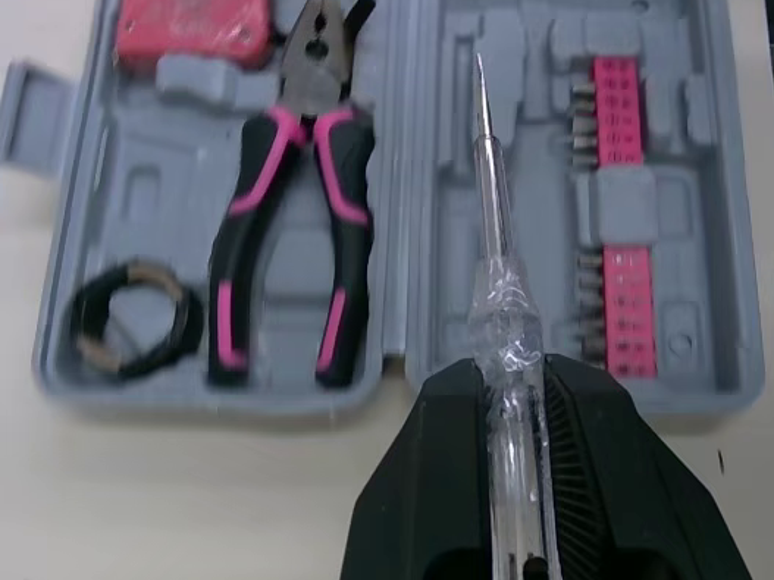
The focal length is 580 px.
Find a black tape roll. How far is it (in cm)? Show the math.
Pixel: (181, 342)
Endpoints: (76, 349), (193, 290)
Size in the image = √((193 − 76)² + (349 − 290)²) = 131 px
True size ≈ 4.2 cm
Distance = focal length × true size / size in the image = 580 × 4.2 / 131 = 18.6 cm
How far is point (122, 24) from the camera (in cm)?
21.8
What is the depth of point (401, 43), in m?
0.21
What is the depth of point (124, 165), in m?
0.21
